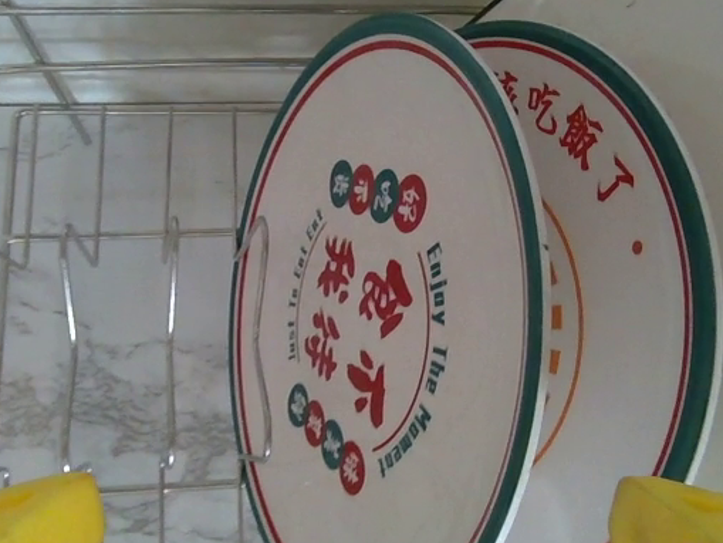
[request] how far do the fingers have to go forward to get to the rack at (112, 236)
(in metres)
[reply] 0.186 metres
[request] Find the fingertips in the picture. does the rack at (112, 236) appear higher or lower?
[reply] Higher
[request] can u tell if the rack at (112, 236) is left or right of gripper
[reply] Left
